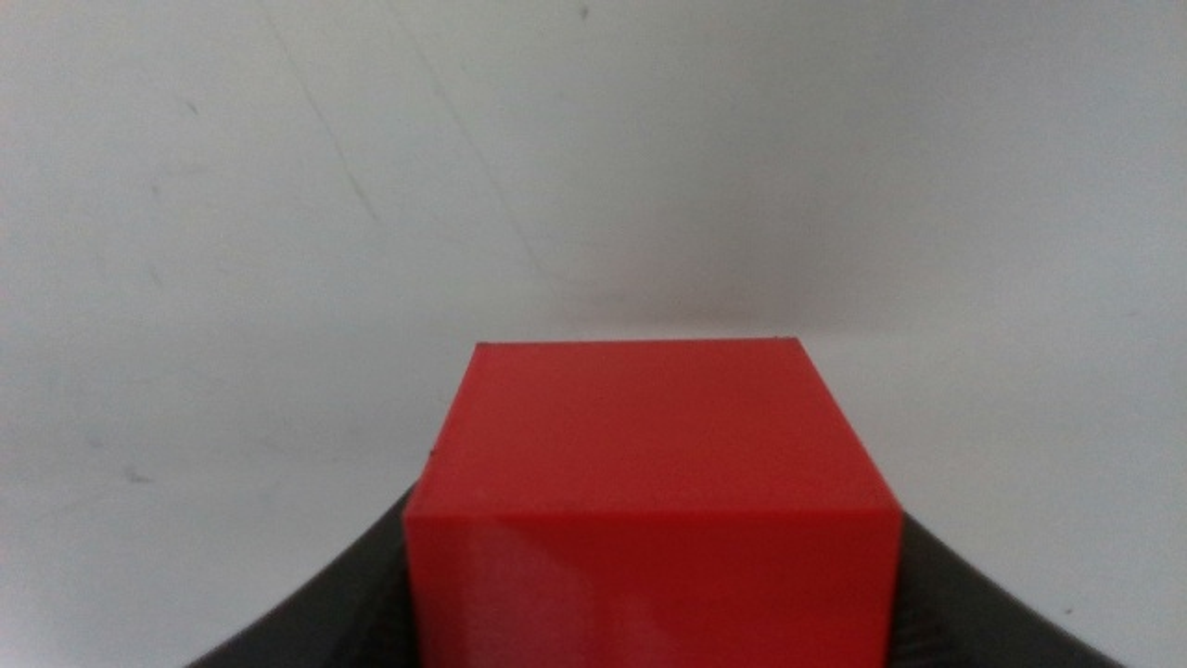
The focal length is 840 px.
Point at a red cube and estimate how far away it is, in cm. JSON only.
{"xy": [648, 501], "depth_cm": 9.0}
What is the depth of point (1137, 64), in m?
0.155
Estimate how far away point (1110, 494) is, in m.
0.172
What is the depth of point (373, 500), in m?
0.186
